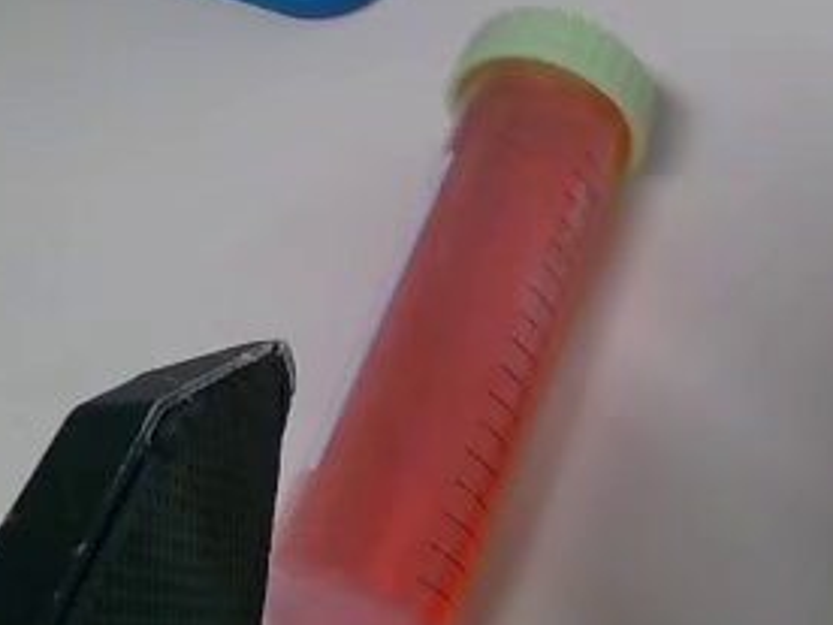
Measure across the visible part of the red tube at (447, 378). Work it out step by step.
Real size ≈ 2.6 cm
Opposite edges: (367, 349), (540, 413)
Size in the image = sqrt((540 - 367)^2 + (413 - 349)^2) = 184 px
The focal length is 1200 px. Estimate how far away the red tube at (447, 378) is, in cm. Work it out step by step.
Depth = focal length * real size / size in the image = 1200 * 2.6 / 184 = 17.0 cm
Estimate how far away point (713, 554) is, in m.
0.177
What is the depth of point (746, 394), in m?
0.191
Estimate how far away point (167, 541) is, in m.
0.074
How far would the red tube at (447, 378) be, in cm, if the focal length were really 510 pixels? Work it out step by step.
Depth = focal length * real size / size in the image = 510 * 2.6 / 184 = 7.2 cm
